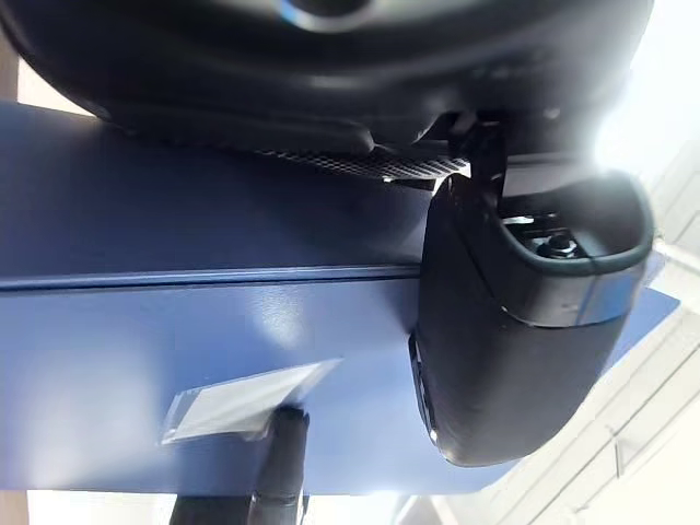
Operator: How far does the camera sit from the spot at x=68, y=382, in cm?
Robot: 8.8 centimetres from the camera.
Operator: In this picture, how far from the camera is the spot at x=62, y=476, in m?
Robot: The depth is 0.124 metres.
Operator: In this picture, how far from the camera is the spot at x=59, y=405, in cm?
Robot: I'd estimate 9.9 centimetres.
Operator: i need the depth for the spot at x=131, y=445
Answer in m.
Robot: Its depth is about 0.111 metres.
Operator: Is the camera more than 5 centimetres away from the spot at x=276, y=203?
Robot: Yes
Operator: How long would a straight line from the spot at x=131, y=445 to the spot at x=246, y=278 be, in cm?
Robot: 7.9 centimetres
